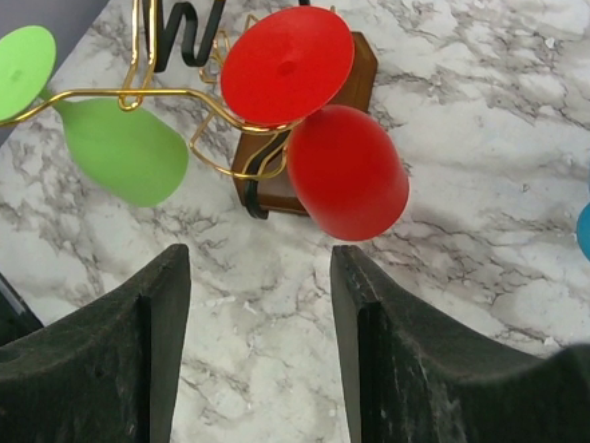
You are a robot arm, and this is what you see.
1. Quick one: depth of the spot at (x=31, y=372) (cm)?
I'd say 6.3 cm.
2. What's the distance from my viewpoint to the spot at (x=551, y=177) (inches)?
Its depth is about 18.4 in.
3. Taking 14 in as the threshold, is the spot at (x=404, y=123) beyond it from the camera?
Yes.
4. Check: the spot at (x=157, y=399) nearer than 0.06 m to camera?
No.
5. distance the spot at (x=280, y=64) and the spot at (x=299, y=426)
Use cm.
I'd say 34.4 cm.
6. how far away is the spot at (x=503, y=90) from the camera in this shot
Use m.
It's 0.506 m away.
